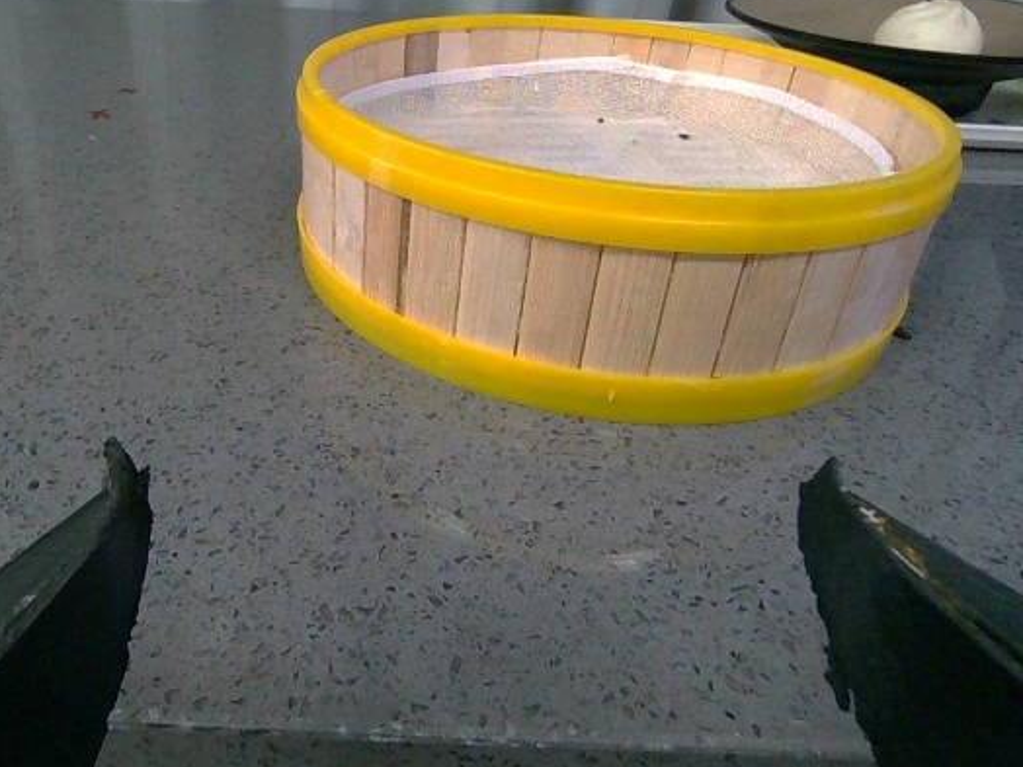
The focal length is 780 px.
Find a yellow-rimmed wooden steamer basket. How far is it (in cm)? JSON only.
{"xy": [613, 299], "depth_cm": 19.6}
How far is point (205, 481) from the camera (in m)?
0.19
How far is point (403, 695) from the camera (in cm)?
14.4
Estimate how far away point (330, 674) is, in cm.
14.7
